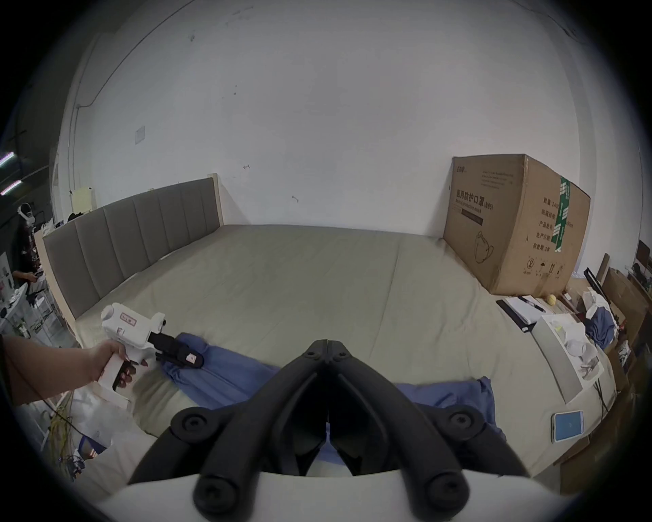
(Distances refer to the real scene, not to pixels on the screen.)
Going straight from the spot at pixel [198, 398] to the spot at pixel [412, 149] covers 128.5 cm.
Relative to the camera, the spot at pixel [412, 149] sits at a depth of 88.1 cm.
The range from the camera to the spot at pixel [198, 398] is 23.6 cm.
The camera is separated from the spot at pixel [186, 374] by 27.3 cm.
The spot at pixel [272, 300] appears at a camera distance of 50.9 cm.
As far as I can tell, the spot at pixel [238, 235] is 103.1 cm from the camera.
Looking at the spot at pixel [278, 240] and the spot at pixel [192, 304], the camera sits closer to the spot at pixel [192, 304].
Straight-line distance, the spot at pixel [186, 374] to the spot at pixel [192, 304]: 25.4 cm.
